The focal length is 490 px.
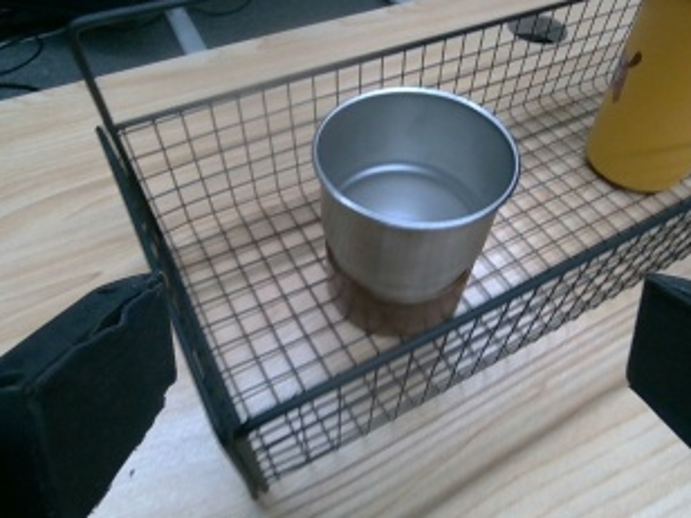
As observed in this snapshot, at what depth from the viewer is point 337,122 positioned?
0.657 feet

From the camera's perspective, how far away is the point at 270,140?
31.4 centimetres

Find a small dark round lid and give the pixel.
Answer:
(537, 28)

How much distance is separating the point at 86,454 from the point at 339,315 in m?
0.176

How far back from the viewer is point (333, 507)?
18.8 cm

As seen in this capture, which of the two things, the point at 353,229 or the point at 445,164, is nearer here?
the point at 353,229

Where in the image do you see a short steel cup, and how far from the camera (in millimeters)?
[413,189], 238 millimeters

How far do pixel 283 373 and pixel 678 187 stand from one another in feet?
0.858

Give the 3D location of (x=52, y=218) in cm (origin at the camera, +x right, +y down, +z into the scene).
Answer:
(-16.5, -2.3, 27.3)

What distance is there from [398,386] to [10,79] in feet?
5.576

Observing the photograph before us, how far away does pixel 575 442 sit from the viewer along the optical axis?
0.204 m

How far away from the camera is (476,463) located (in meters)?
0.199

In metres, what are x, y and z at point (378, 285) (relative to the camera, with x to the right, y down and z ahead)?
(0.013, 0.011, 0.196)

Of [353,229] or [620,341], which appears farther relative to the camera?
[620,341]

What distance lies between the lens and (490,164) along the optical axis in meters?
0.206

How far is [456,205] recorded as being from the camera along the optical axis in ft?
0.763

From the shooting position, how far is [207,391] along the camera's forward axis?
0.137m

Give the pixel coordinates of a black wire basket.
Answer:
(162, 256)

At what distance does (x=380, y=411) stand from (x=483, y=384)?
4.9 cm

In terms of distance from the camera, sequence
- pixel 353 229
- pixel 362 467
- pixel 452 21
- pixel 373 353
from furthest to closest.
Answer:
pixel 452 21 > pixel 373 353 > pixel 362 467 > pixel 353 229
